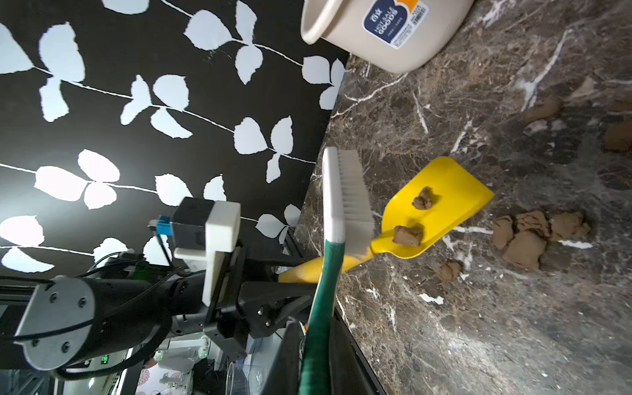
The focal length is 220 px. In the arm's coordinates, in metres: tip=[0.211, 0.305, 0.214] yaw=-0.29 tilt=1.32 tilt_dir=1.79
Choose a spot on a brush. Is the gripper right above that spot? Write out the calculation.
Brush: pixel (333, 204)
Going straight down, the gripper lands at: (541, 339)
Offset right in the image ≈ 0.001 m
Offset up in the image ≈ 0.060 m
Image right, in the arm's axes = (cos(yaw), sin(yaw)) = (cos(-0.29), sin(-0.29)) = (0.958, -0.286)
Image up, in the arm's axes = (-sin(yaw), cos(yaw)) = (0.286, 0.958)
Move = offset right × image right + offset up × image up = 0.001 × (0.958, -0.286) + 0.060 × (0.286, 0.958) = (0.018, 0.057) m
Target = tip + move = (0.211, 0.305) + (0.018, 0.057) = (0.229, 0.362) m
Length of the move = √(0.018² + 0.057²) = 0.060 m
Lined up (within 0.02 m)? 0.060 ≥ 0.02, so no
